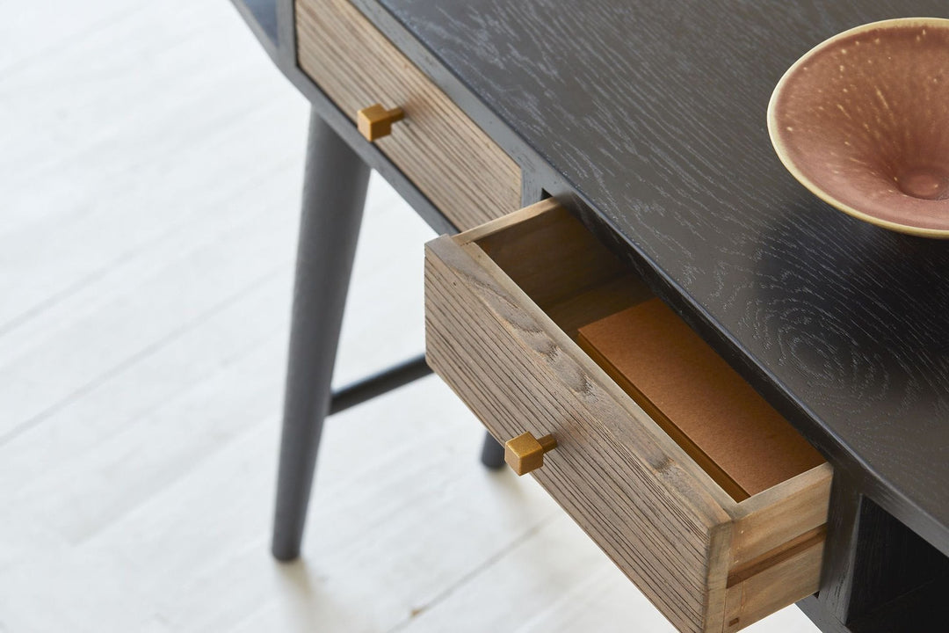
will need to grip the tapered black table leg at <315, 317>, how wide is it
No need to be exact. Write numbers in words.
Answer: five centimetres
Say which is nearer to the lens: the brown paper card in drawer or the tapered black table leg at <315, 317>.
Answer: the brown paper card in drawer
